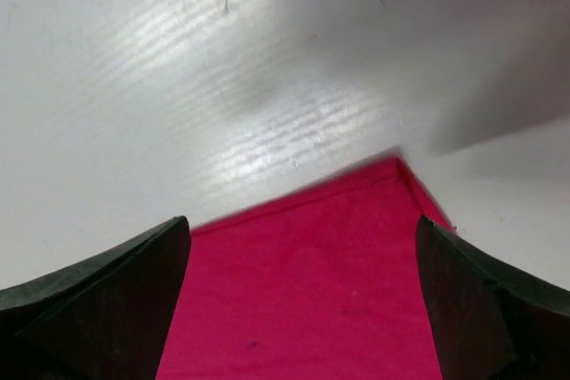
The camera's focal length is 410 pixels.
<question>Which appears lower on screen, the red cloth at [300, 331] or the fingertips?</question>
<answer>the red cloth at [300, 331]</answer>
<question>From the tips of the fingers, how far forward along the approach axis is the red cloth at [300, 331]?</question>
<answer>0.9 cm</answer>
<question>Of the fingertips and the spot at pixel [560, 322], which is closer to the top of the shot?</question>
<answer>the fingertips</answer>
